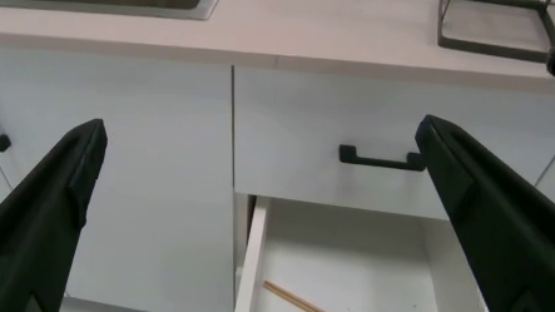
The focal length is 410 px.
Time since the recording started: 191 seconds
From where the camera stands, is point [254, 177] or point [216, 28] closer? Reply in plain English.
Point [216, 28] is closer to the camera.
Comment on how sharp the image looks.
Slightly soft, with little fine detail.
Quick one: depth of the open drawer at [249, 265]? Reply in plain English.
Close to 0.559 m.
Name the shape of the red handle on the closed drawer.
The handle is black, a straight bar.
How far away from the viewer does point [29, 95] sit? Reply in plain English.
0.515 m or so.
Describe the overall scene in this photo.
The view shows pale cabinets and drawers with black handles beneath a light countertop. A lower drawer is pulled open with thin, light-brown sticks inside, and two dark gripper fingers frame the view. Part of a metal-edged basin and a dark metal frame can be seen on the countertop.
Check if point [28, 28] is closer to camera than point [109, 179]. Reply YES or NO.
YES
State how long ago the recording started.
The recording started 191 seconds ago.
